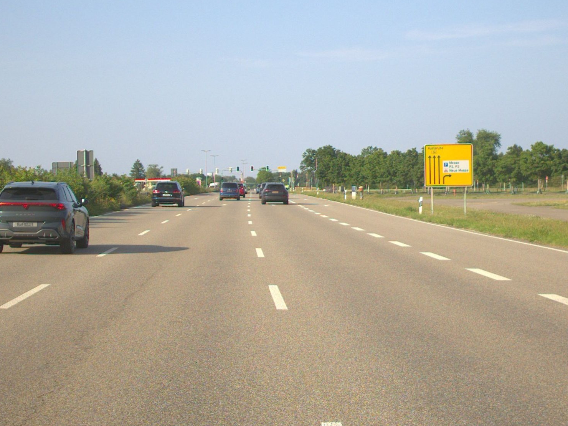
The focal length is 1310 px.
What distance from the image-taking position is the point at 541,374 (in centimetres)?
1081

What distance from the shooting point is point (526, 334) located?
1372cm

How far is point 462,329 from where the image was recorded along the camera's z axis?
1421 centimetres

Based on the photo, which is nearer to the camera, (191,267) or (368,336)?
(368,336)

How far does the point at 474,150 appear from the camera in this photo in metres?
68.2

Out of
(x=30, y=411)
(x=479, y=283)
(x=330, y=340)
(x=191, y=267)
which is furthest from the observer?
(x=191, y=267)

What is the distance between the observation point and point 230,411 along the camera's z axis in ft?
29.3

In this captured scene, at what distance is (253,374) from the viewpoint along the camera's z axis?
10760 mm

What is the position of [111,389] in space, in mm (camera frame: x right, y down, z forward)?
(-1302, 1322, 9926)

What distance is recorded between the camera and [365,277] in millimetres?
21995

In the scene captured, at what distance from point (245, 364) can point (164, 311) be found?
4.86 meters

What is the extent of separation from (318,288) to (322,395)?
33.4 feet

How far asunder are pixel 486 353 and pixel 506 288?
25.9 ft

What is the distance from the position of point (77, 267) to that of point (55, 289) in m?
4.81

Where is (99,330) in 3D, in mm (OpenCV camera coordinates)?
(-1931, 1226, 13825)

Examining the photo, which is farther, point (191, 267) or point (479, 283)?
point (191, 267)

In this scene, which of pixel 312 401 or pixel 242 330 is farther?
pixel 242 330

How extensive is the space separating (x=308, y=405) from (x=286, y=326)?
5.20m

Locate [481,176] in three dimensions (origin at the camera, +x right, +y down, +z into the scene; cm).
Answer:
(1027, -188, 6823)

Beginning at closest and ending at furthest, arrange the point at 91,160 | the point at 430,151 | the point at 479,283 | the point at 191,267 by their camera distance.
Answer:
the point at 479,283 < the point at 191,267 < the point at 430,151 < the point at 91,160

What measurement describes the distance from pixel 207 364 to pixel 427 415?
2908 mm

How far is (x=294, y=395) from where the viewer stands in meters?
9.66

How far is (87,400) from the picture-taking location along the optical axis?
30.7 feet
